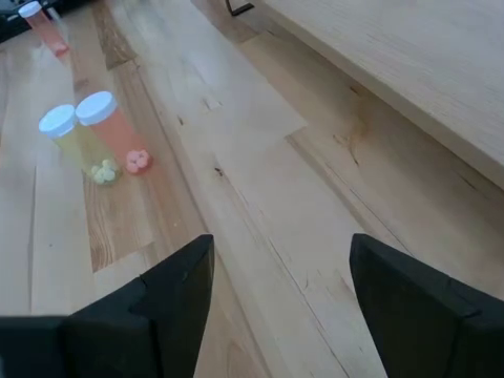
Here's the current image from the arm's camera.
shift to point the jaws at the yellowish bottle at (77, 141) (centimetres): left 13.5, then up 0.4
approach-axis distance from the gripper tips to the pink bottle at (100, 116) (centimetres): 12.7
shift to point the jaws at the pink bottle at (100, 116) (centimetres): left 11.0, then up 2.3
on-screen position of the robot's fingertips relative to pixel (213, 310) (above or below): above
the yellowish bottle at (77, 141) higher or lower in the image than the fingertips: higher
